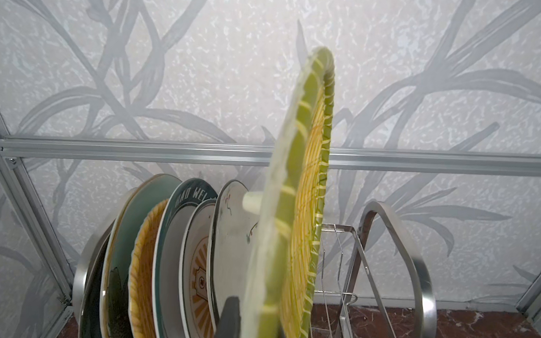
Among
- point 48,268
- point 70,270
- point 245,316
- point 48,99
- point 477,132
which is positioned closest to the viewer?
point 245,316

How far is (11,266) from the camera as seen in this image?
0.51 metres

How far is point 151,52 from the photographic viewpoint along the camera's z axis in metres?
0.42

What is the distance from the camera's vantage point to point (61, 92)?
1.438ft

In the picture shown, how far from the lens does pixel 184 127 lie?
479 millimetres

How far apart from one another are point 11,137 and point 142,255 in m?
0.48

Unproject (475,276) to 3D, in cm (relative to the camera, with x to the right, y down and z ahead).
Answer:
(51.3, 25.2, 67.7)

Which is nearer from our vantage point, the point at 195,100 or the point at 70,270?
the point at 195,100

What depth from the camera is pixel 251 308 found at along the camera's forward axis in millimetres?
65

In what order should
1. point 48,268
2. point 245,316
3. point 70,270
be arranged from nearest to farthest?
1. point 245,316
2. point 48,268
3. point 70,270

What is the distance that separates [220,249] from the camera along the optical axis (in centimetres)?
20.7

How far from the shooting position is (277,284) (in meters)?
0.07

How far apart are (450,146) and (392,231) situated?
32.3cm

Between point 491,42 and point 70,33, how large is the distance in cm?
67.8

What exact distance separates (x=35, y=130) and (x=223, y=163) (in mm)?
372

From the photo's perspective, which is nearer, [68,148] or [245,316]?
[245,316]

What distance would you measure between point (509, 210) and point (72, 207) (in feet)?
3.17

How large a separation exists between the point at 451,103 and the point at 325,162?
0.41m

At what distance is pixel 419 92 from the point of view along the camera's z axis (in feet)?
1.51

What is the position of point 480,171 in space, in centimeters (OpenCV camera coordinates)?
(39.7, 0.4, 51.2)

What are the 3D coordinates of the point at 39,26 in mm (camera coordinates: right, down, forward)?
(-377, -217, 390)

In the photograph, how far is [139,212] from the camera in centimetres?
23.3

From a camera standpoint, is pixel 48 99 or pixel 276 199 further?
pixel 48 99
